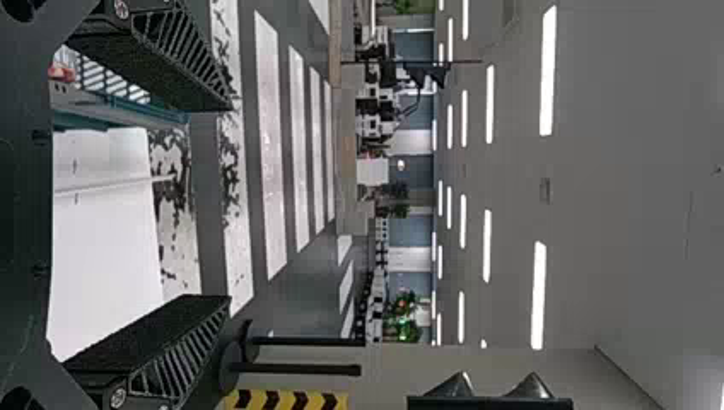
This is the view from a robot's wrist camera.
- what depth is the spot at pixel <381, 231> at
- 1433.3 cm
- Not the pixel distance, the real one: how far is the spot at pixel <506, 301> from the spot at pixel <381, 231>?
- 916.9 cm
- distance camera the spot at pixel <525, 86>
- 453.5 cm
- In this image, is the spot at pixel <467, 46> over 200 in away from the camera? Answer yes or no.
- yes
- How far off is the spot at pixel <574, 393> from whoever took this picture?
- 235.9 cm
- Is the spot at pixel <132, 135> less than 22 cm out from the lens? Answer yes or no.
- no
